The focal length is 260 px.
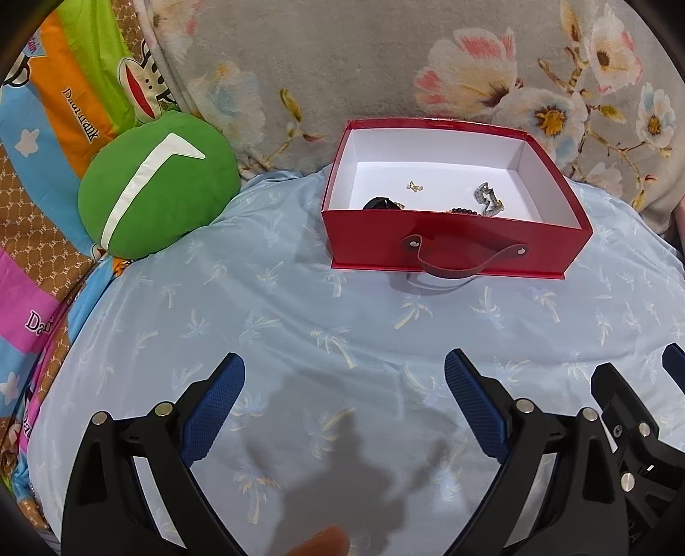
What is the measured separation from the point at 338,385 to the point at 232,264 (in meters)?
0.234

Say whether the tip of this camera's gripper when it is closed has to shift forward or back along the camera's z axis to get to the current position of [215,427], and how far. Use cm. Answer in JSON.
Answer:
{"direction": "back", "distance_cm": 5.2}

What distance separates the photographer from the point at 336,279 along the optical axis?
1.030ft

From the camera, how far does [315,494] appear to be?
151mm

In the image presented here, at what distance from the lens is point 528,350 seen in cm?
21.1

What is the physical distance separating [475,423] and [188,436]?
97 millimetres

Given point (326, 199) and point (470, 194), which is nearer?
point (326, 199)

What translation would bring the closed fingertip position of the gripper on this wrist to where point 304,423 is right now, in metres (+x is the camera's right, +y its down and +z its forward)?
(-0.032, 0.088, 0.065)

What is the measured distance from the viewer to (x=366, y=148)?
0.429 meters

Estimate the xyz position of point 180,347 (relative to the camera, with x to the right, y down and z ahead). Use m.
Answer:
(-0.189, 0.082, 0.259)

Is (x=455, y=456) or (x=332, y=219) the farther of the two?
(x=332, y=219)

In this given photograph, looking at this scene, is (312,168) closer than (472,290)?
No

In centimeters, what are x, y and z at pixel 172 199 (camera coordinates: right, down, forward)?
(-31.8, -14.6, 40.3)

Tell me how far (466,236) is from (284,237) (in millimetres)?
245

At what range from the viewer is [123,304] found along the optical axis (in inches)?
12.50

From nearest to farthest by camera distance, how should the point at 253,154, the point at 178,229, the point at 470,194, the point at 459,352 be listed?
1. the point at 459,352
2. the point at 470,194
3. the point at 178,229
4. the point at 253,154

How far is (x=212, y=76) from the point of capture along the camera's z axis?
340 millimetres

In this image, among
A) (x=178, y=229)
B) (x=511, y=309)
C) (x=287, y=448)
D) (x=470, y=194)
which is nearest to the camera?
(x=287, y=448)

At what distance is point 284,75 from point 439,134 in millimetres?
283

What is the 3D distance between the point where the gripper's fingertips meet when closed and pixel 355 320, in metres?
0.139

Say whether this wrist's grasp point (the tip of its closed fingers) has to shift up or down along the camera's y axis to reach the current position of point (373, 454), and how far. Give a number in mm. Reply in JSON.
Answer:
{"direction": "down", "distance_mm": 104}

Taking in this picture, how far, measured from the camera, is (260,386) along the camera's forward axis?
0.732 ft

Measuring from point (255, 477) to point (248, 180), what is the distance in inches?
21.89

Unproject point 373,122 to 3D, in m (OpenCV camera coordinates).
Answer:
(0.052, -0.259, 0.385)

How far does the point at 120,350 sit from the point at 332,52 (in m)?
0.539

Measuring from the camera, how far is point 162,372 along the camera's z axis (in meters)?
0.235

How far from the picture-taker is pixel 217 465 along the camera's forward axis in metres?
0.167
